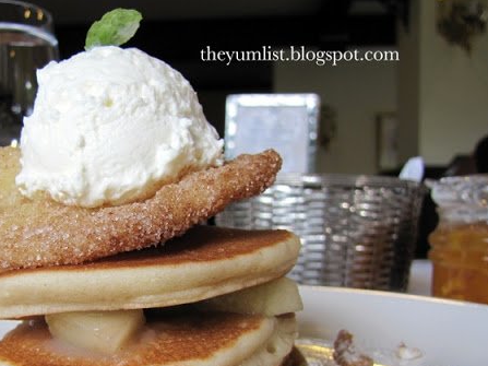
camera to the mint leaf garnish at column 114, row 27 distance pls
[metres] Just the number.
0.314
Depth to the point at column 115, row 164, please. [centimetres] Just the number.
28.8
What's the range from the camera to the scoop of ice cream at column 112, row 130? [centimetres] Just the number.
29.0
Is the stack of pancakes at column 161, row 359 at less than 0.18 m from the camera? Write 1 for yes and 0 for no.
0
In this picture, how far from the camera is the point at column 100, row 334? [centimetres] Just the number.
28.4
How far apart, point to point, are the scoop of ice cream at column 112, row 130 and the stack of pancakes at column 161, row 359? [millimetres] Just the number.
70
